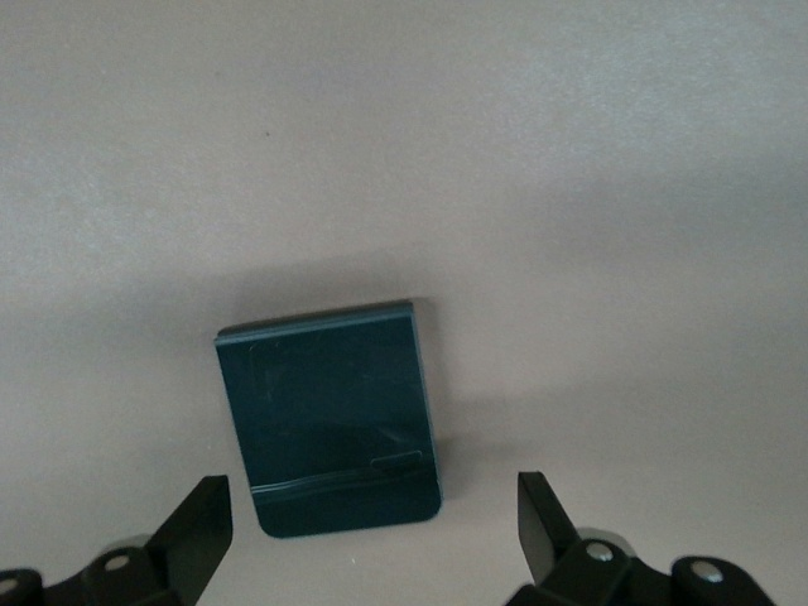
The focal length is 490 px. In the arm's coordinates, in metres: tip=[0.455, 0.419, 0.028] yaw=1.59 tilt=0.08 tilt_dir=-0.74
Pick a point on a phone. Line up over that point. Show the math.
Phone: at (335, 418)
Spot straight below the gripper: (377, 469)
Offset right in the image ~ -0.015 m
Offset up in the image ~ 0.019 m
Image right, in the arm's axes = (cos(yaw), sin(yaw)) = (cos(1.59), sin(1.59)) = (-0.019, 1.000)
Image up, in the arm's axes = (-sin(yaw), cos(yaw)) = (-1.000, -0.019)
Move = offset right * image right + offset up * image up = -0.015 * (-0.019, 1.000) + 0.019 * (-1.000, -0.019) = (-0.019, -0.015) m
Target = tip + move = (0.455, 0.419) + (-0.019, -0.015) = (0.436, 0.404) m
Length of the move = sqrt((-0.019)**2 + (-0.015)**2) = 0.024 m
Already lined up (within 0.02 m)? 0.024 >= 0.02, so no
